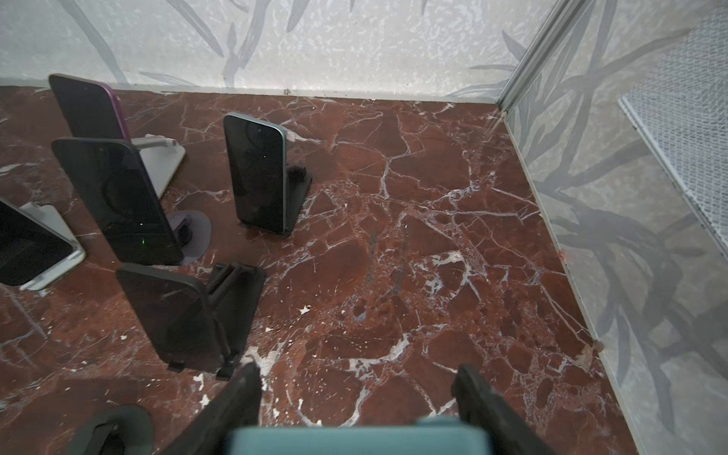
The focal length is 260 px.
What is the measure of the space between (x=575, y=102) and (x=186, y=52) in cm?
70.1

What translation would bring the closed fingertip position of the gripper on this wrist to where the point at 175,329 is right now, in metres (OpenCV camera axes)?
(-0.169, 0.038, 0.149)

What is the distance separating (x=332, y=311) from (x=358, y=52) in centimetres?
45.2

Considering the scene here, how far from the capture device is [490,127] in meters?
0.526

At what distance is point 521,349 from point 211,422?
0.404 meters

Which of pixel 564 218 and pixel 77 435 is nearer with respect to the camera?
pixel 77 435

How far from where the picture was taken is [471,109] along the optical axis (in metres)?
0.544

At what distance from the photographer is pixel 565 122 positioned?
46.2 centimetres

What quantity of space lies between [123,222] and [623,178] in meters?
0.658

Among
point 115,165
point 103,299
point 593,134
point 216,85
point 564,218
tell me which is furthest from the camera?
point 216,85

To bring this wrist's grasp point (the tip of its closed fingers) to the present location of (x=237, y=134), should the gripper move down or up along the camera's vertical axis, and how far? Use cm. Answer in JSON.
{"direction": "up", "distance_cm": 14.9}

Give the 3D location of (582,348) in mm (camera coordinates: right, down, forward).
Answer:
(320, 156, 358)

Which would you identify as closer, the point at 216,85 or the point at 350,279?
the point at 350,279

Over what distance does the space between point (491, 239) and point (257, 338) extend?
37.6 cm

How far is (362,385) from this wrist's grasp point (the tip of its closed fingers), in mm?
253

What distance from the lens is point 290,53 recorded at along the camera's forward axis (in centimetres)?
48.9

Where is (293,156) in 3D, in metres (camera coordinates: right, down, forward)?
(-0.107, -0.121, 0.451)

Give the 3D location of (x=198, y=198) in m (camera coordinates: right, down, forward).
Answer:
(-0.244, -0.045, 0.401)

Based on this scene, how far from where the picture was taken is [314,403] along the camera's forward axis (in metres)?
0.300

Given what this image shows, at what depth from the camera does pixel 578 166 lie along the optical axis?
438 millimetres

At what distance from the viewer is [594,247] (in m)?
0.412

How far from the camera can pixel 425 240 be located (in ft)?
1.328

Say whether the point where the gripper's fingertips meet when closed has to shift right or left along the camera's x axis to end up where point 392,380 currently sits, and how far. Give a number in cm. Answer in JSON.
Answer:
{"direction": "right", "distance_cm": 4.8}

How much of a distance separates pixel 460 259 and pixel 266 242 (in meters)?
0.296

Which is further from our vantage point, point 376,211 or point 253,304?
point 376,211

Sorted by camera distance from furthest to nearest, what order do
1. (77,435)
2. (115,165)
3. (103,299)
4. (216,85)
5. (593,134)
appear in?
(216,85) → (593,134) → (103,299) → (77,435) → (115,165)

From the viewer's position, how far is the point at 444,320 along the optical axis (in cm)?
35.5
